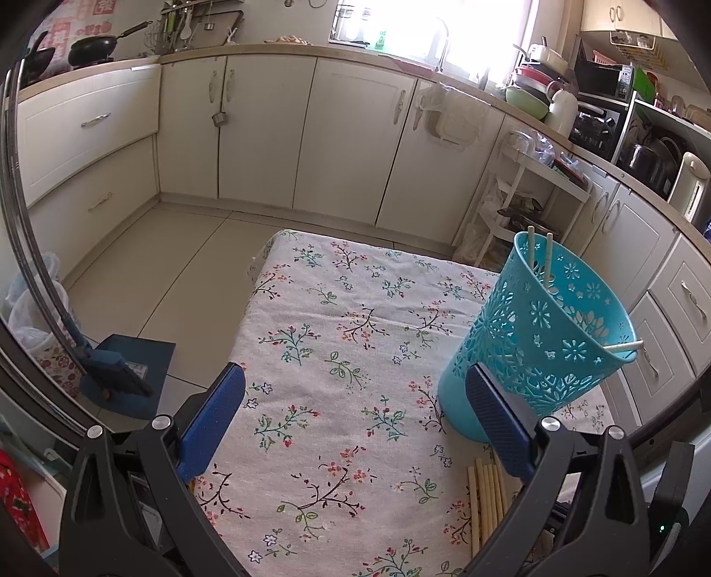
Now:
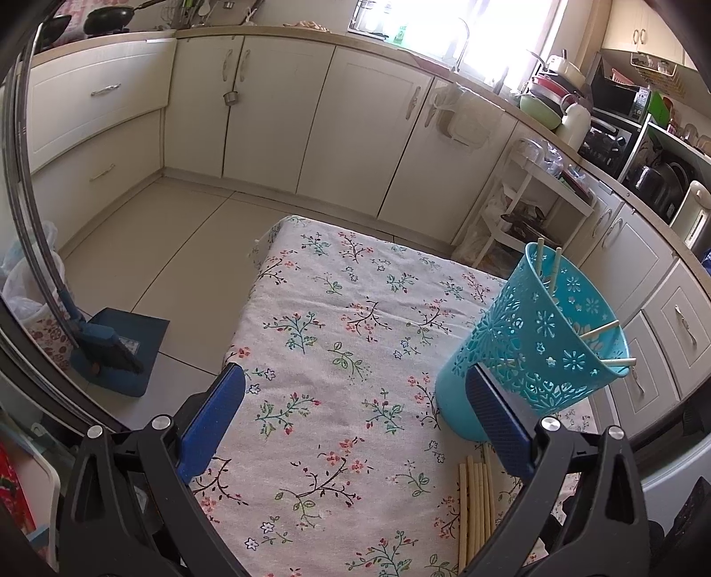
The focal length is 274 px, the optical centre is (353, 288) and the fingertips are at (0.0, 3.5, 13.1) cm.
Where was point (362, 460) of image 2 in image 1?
[364, 469]
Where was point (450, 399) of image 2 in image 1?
[453, 401]
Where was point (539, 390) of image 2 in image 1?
[542, 384]
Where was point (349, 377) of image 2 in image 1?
[348, 386]
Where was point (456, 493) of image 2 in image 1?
[466, 497]
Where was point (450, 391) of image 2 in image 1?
[452, 393]
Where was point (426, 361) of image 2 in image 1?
[427, 364]
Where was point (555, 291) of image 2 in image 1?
[552, 280]
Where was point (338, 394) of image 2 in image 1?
[337, 404]
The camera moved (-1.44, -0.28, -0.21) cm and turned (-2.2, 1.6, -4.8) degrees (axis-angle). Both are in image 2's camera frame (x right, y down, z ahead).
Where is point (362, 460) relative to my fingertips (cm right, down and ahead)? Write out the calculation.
Same point in image 1: (364, 469)
Lens distortion: too large to triangulate
Depth ≈ 18.2 cm
Right of the camera ≈ 0.7 cm
Down from the camera ≈ 13.4 cm
Offset = (right, down, depth) - fingertips = (0.7, 13.4, 18.2) - (0.0, 3.5, 13.1) = (0.7, 9.9, 5.1) cm
Between the fingers? no
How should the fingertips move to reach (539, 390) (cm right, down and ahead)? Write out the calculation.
Same point in image 1: (542, 384)
Lens distortion: too large to triangulate
Depth ≈ 14.1 cm
Right of the camera ≈ 12.3 cm
Down from the camera ≈ 6.8 cm
Offset = (right, down, depth) - fingertips = (12.3, 6.8, 14.1) - (0.0, 3.5, 13.1) = (12.3, 3.3, 1.0) cm
Between the fingers? no
